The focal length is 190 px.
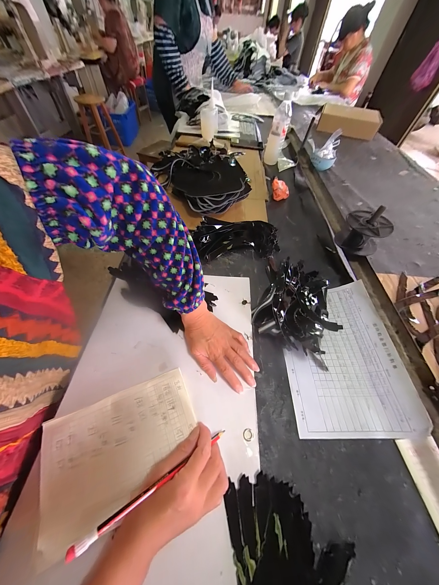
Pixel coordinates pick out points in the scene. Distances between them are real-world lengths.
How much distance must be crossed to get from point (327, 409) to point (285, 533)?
0.170 m

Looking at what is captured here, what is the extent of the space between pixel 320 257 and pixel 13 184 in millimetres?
598

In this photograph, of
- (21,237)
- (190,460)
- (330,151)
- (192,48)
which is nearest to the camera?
(21,237)

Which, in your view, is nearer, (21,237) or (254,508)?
(21,237)

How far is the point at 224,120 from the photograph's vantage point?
1.061 metres

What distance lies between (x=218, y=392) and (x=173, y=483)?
0.426ft

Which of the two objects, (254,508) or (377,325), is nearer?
(254,508)

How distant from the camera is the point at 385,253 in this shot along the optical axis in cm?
56.1

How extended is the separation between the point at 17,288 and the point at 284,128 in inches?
38.75

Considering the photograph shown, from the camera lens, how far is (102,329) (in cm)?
37.7

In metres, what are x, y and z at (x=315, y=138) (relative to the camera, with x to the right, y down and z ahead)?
(0.635, -1.025, 1.265)

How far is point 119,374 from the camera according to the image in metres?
0.337

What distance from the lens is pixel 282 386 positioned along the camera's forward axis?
341 millimetres

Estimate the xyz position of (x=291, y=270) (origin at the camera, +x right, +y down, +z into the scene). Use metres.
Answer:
(0.178, -0.054, 0.471)

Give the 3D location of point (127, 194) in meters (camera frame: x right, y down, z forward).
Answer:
(-0.099, -0.106, 0.204)

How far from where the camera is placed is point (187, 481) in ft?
0.715

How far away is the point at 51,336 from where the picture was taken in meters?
0.269

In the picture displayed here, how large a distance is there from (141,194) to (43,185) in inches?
3.29

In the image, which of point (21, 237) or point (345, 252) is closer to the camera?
point (21, 237)

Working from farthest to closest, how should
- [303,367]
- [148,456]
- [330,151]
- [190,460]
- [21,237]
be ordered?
[330,151] → [303,367] → [148,456] → [190,460] → [21,237]

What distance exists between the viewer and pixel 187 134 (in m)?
1.007

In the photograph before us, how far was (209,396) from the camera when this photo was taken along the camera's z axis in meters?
0.326

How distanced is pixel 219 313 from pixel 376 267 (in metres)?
0.462
